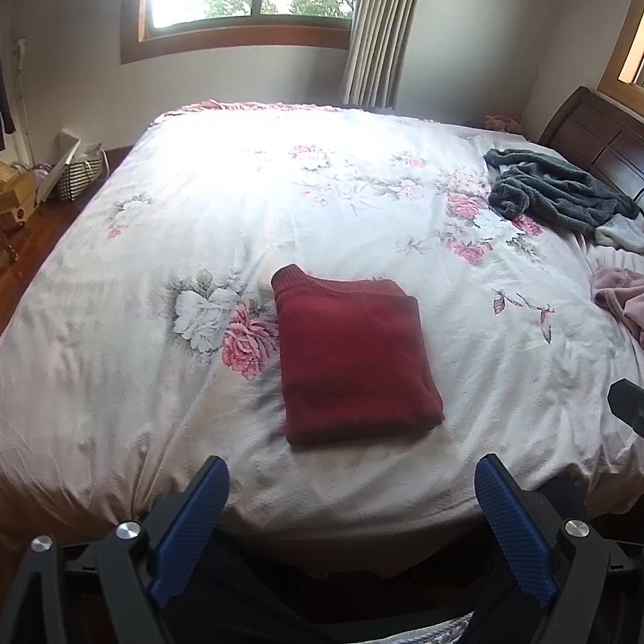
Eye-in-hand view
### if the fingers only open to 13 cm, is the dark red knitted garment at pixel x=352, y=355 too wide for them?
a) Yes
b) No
a

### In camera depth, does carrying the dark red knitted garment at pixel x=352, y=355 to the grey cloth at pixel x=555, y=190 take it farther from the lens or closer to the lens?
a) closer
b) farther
b

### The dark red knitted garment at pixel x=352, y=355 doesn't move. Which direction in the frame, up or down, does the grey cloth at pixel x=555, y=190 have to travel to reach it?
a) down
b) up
a

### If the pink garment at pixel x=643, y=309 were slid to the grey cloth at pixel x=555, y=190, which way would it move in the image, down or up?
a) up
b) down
a

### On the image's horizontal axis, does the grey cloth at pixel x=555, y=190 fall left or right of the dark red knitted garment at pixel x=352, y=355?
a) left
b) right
b

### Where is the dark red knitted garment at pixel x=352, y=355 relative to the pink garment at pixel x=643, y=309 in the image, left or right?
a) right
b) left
b

